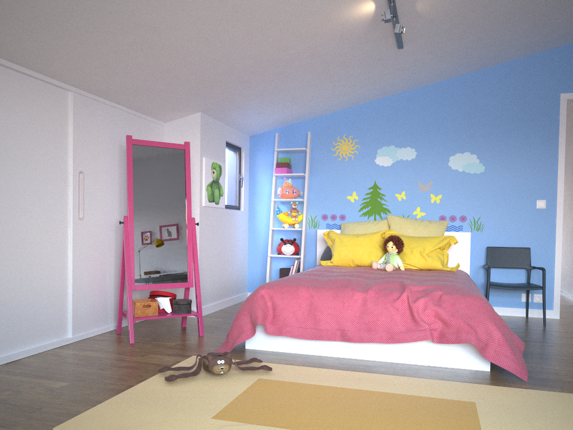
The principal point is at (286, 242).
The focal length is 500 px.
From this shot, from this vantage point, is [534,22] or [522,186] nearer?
[534,22]

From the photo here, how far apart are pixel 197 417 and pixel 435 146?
385 cm

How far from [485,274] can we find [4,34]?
14.4 feet

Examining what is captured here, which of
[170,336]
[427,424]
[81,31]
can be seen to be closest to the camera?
[427,424]

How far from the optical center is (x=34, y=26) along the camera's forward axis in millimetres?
2572

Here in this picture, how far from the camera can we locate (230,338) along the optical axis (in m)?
3.29

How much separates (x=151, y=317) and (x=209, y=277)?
46.5 inches

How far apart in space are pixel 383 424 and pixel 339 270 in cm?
234

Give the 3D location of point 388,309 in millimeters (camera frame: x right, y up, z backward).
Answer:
(627, -415, -3043)

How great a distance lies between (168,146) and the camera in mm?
3802

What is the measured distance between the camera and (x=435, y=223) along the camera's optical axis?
4812 mm

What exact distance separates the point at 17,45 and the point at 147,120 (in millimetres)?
1583

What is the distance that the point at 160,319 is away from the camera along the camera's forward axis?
4.33 meters

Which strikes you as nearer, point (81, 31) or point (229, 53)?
point (81, 31)

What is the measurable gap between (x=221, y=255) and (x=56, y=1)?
113 inches

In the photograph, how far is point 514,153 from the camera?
480 centimetres

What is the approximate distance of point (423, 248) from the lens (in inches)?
172

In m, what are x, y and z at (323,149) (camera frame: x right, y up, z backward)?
(0.40, 1.00, -5.35)

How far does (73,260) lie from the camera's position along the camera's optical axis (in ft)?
11.3

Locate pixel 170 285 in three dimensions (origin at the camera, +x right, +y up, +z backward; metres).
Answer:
(-0.87, -0.32, -3.75)

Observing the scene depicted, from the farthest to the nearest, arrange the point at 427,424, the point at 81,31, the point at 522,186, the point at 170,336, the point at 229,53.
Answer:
1. the point at 522,186
2. the point at 170,336
3. the point at 229,53
4. the point at 81,31
5. the point at 427,424

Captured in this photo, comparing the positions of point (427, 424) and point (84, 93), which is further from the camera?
point (84, 93)

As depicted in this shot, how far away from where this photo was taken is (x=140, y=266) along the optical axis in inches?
143
